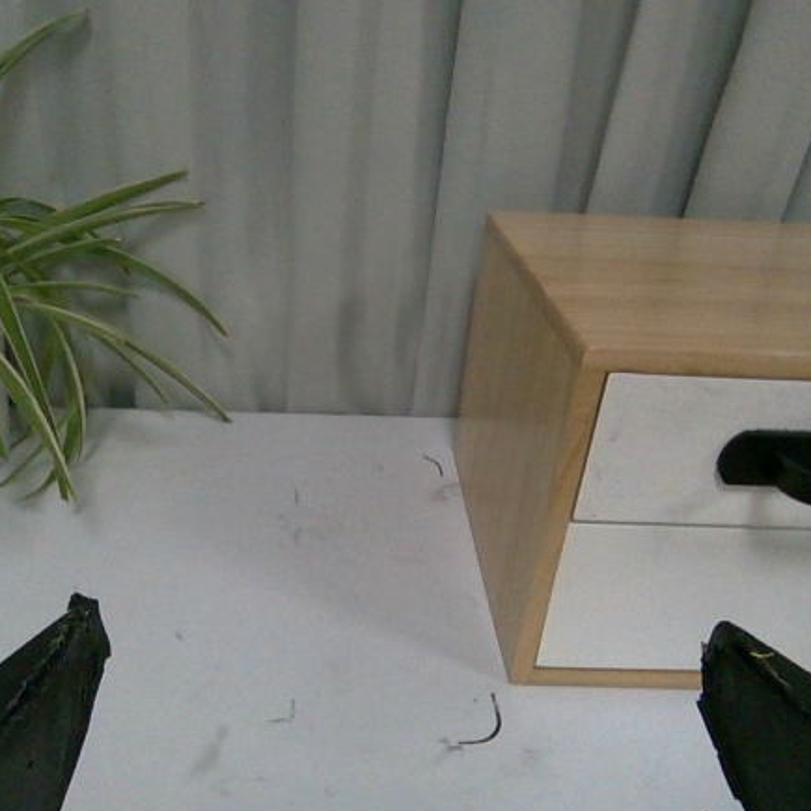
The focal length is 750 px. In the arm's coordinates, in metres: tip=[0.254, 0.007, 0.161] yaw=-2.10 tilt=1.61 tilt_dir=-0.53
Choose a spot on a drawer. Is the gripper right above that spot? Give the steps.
Drawer: pixel (662, 429)
Where the gripper would land: below the image
Offset right in the image ≈ 0.148 m
Offset up in the image ≈ 0.222 m
Image right, in the arm's axes = (cos(yaw), sin(yaw)) = (cos(-2.10), sin(-2.10)) = (-0.505, -0.863)
Image up, in the arm's axes = (-sin(yaw), cos(yaw)) = (0.863, -0.505)
Move = offset right × image right + offset up × image up = 0.148 × (-0.505, -0.863) + 0.222 × (0.863, -0.505) = (0.117, -0.240) m
Target = tip + move = (0.254, 0.007) + (0.117, -0.240) = (0.371, -0.233) m
Distance to move = √(0.117² + (-0.240)²) = 0.267 m
Lined up (within 0.02 m)? 0.267 ≥ 0.02, so no
